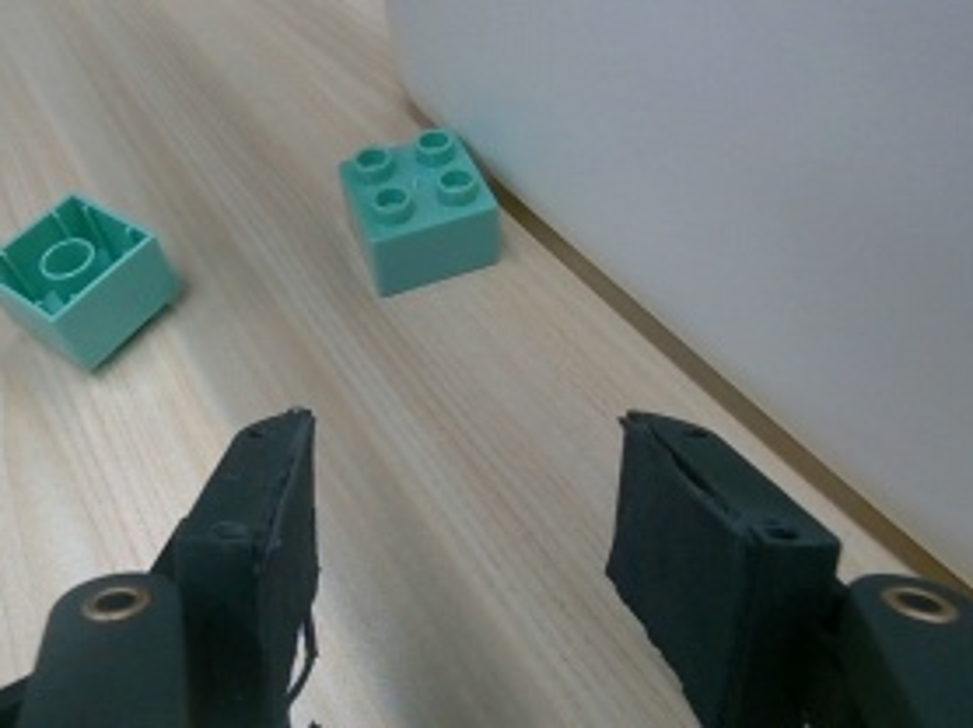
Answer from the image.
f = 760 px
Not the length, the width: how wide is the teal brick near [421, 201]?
3.2 centimetres

